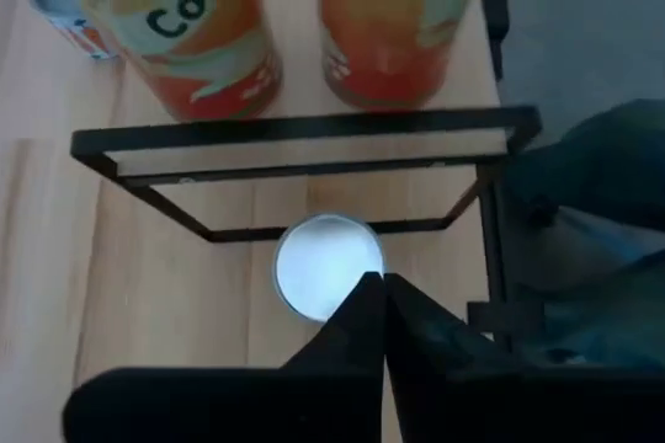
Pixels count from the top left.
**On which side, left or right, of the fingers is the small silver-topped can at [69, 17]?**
Left.

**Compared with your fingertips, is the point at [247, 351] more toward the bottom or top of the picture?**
Bottom.

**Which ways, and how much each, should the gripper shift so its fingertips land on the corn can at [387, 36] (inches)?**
Right by 0.1 inches / up by 2.8 inches / forward by 2.6 inches.

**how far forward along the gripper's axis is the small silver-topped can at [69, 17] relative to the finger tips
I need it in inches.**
11.0 inches.

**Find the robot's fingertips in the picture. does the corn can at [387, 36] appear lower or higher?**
Higher.

